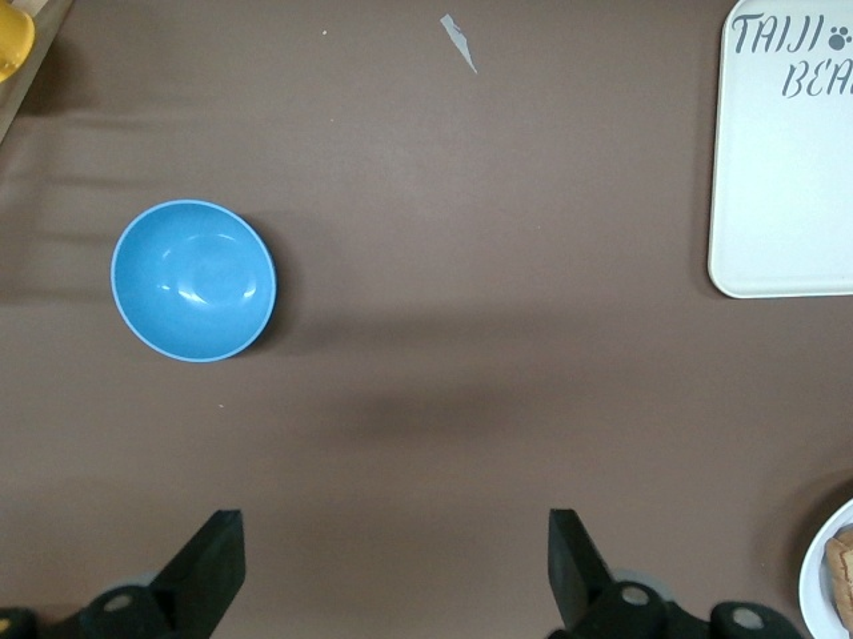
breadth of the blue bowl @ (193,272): 13.0 cm
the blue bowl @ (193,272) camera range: 46.2 cm
